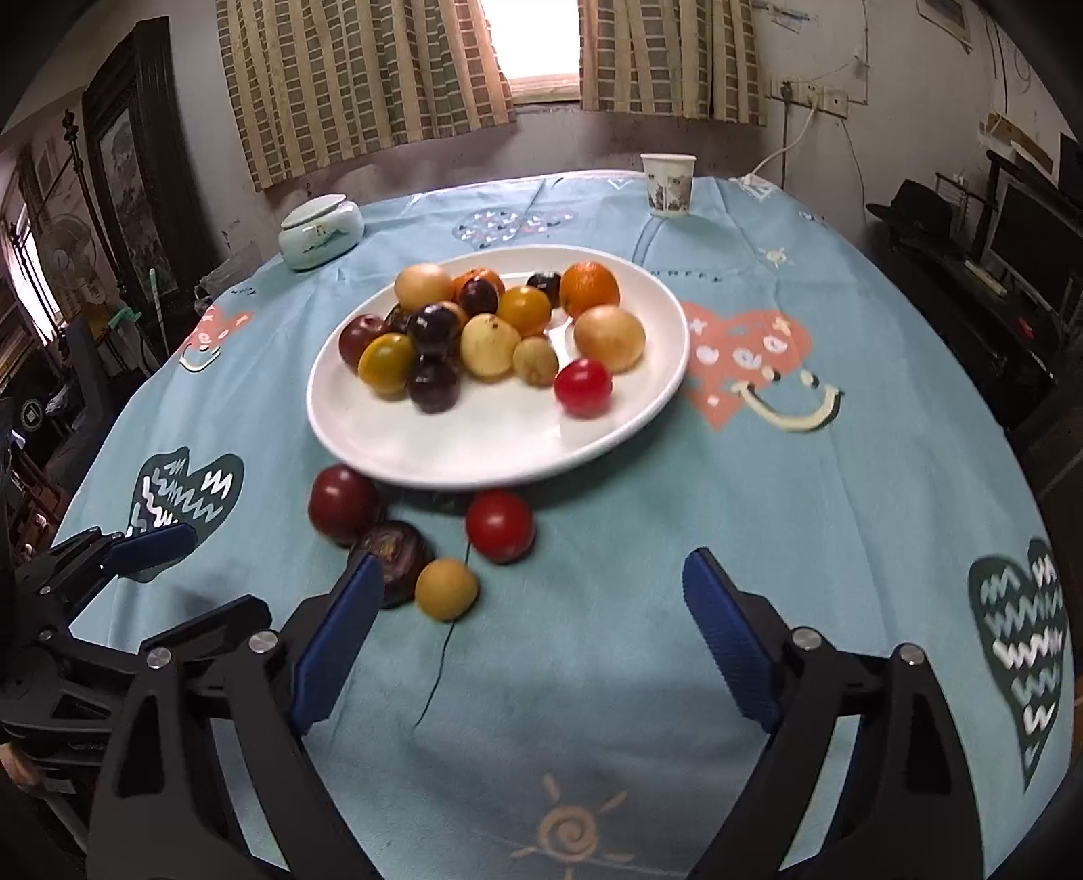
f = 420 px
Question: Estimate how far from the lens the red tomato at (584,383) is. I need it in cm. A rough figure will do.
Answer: It's 22 cm away.

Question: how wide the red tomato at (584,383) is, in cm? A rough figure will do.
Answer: The red tomato at (584,383): about 3 cm.

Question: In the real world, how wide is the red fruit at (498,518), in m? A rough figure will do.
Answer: roughly 0.03 m

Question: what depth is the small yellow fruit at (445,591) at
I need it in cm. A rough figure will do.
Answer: Somewhere near 16 cm.

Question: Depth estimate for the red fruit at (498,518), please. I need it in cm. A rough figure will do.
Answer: Close to 18 cm.

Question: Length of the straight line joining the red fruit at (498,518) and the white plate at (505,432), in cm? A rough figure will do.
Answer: 7 cm or so.

